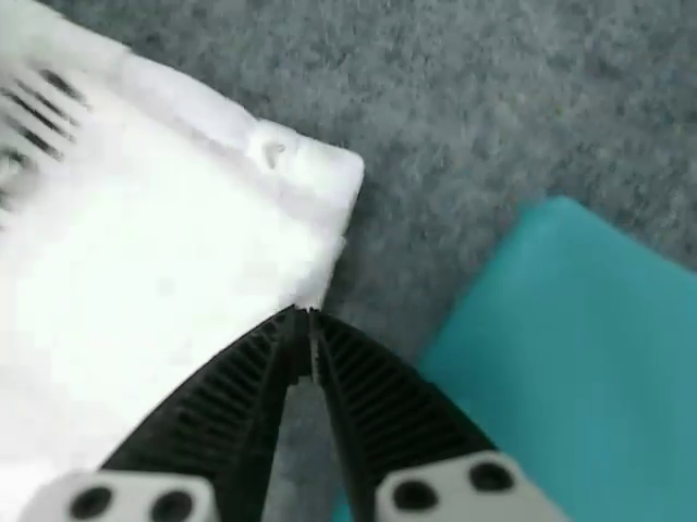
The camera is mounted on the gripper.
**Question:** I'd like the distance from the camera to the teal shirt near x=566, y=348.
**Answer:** 122 mm

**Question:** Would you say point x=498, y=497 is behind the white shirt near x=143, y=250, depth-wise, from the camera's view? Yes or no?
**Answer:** no

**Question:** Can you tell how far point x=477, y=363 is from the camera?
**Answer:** 123 mm

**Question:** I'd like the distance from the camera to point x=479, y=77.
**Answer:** 132 mm

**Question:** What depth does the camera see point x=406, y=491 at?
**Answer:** 77 mm

